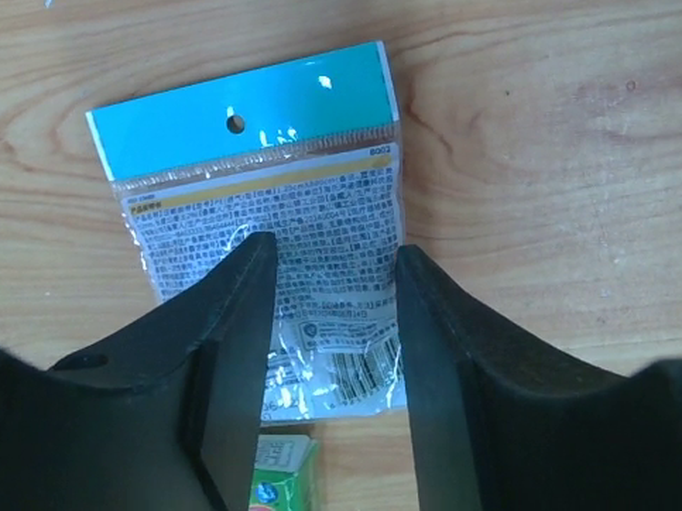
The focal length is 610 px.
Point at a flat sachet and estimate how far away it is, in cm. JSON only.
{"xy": [263, 208], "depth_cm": 15.1}
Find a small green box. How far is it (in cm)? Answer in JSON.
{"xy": [281, 469], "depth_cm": 16.5}
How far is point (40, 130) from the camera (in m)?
0.165
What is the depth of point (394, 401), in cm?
15.7
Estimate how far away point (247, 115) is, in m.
0.147
